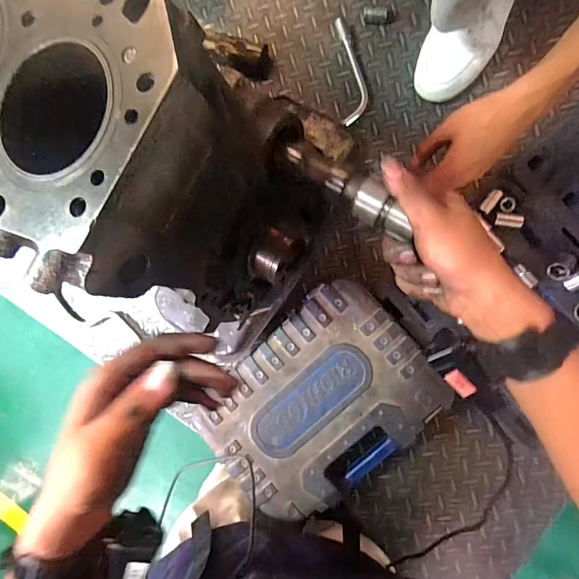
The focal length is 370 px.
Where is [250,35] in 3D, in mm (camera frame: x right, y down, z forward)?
(-69, -452, 653)

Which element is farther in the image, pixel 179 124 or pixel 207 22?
pixel 207 22

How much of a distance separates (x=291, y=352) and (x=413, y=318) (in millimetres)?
209

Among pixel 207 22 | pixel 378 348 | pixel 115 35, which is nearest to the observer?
pixel 115 35

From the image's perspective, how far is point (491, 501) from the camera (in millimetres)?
612

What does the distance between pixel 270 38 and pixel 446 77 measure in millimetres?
313

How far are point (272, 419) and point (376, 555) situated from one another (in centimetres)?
27.7

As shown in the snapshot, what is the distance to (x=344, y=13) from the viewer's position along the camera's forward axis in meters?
0.63

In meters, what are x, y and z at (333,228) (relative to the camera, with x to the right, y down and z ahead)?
(0.079, -0.109, 0.651)

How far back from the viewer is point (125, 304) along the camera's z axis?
0.71 meters

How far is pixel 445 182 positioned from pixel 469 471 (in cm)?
49.0

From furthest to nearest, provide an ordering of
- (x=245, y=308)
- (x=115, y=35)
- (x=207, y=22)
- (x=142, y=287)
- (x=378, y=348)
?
(x=207, y=22) > (x=378, y=348) > (x=245, y=308) > (x=142, y=287) > (x=115, y=35)

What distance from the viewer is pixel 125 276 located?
268 mm

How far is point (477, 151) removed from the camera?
40.5cm

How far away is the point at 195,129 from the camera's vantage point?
244 mm

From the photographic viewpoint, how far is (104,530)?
10.93 inches

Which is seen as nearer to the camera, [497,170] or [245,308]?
[245,308]

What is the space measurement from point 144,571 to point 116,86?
1.058 feet

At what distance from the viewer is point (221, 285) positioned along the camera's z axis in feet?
1.31

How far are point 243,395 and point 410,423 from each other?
26.7 cm

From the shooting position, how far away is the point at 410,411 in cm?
56.6

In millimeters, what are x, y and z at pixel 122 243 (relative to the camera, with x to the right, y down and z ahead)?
(-112, -31, 244)

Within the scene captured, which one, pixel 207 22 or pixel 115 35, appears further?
pixel 207 22
